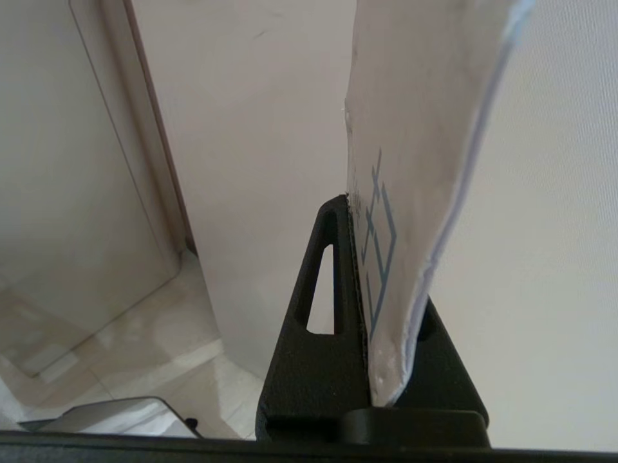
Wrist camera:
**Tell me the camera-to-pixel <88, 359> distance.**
91.6 centimetres.

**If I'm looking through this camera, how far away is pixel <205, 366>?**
91.2 centimetres.

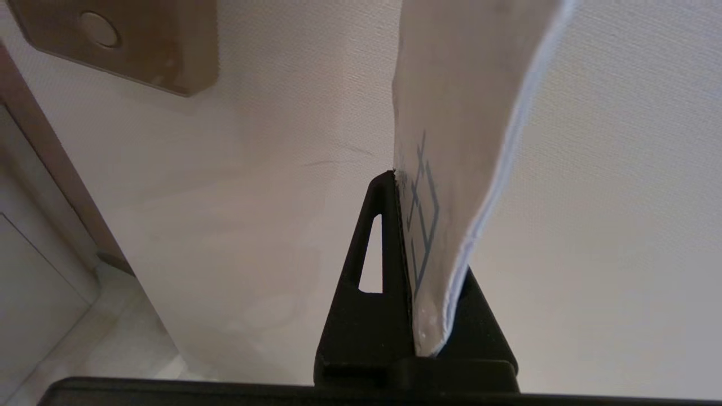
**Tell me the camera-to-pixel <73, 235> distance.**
72.5 centimetres.

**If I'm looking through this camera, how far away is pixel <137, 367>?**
75.0 centimetres.

